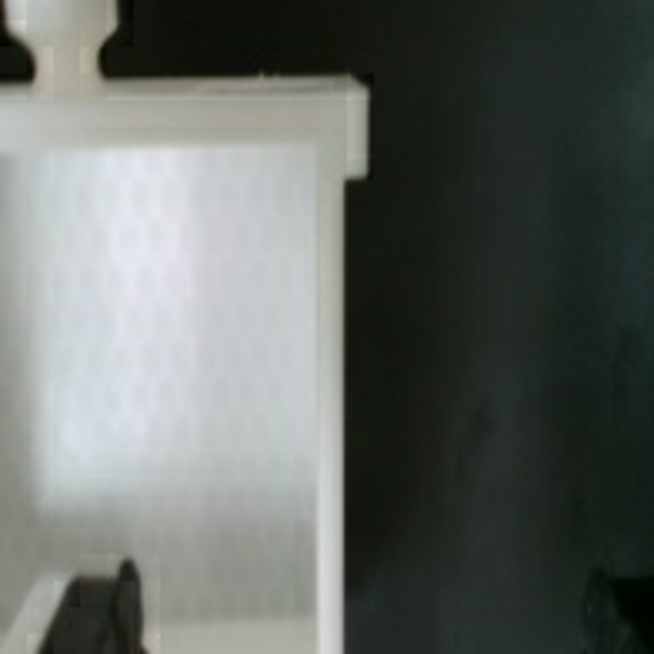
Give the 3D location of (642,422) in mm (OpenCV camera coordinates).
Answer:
(84, 14, 140)

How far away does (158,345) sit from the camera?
13.3 cm

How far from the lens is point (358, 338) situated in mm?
134

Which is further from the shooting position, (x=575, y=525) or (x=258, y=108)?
(x=575, y=525)

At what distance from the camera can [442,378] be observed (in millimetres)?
137

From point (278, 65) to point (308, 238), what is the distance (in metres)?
0.024

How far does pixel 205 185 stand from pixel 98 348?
3.6cm

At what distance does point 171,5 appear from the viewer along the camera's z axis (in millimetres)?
121

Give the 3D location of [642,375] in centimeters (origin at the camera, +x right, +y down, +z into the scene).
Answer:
(8.2, 0.7, 13.8)

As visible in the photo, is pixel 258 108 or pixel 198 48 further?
pixel 198 48

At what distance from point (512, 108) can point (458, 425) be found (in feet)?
0.153

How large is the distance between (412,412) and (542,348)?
0.113ft

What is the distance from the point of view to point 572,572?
0.147m

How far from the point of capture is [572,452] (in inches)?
5.56

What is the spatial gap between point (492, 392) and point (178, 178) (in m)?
0.085

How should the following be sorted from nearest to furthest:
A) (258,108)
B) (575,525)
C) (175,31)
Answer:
1. (258,108)
2. (175,31)
3. (575,525)

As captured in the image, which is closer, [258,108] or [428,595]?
[258,108]

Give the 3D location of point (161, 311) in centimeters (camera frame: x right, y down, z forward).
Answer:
(-4.1, -0.2, 13.1)

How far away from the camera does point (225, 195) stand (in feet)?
0.418

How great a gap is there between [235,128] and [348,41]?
4.9cm

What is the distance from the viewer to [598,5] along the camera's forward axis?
12.4 cm

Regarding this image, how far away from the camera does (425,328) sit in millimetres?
135

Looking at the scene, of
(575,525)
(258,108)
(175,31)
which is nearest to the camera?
(258,108)
